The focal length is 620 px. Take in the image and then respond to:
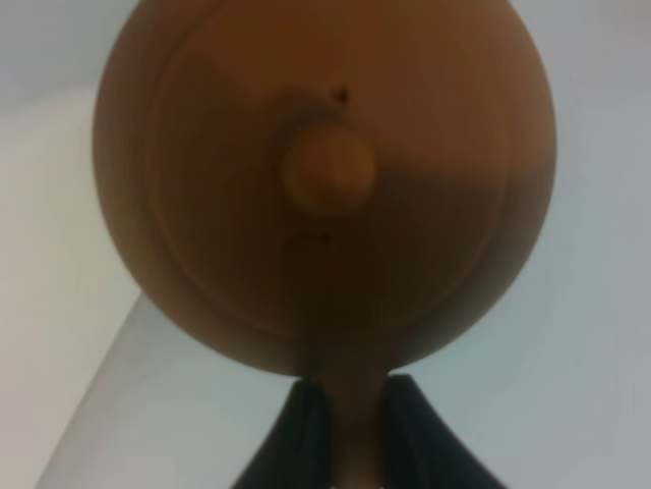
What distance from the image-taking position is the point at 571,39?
0.258m

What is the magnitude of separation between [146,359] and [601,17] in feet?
1.000

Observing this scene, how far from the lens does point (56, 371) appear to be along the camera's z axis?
38.8 cm

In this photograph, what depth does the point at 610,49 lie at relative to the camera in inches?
10.10

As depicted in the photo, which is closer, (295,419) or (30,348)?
(295,419)

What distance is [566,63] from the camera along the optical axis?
26.0 centimetres

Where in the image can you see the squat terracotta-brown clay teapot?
(327, 182)

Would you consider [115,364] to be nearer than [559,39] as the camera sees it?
No

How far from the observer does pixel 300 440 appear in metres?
0.092

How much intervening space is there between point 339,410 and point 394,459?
1.5 cm

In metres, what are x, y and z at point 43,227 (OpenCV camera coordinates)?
(-0.125, -0.008, 0.274)

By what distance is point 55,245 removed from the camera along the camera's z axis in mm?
291

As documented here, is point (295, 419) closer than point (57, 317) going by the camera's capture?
Yes

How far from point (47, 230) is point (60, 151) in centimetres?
4.7

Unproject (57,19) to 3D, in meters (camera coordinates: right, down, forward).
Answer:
(-0.087, -0.073, 0.202)

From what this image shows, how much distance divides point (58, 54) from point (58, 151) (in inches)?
1.82

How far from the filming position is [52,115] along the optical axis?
0.755 ft

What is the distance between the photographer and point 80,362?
411 millimetres
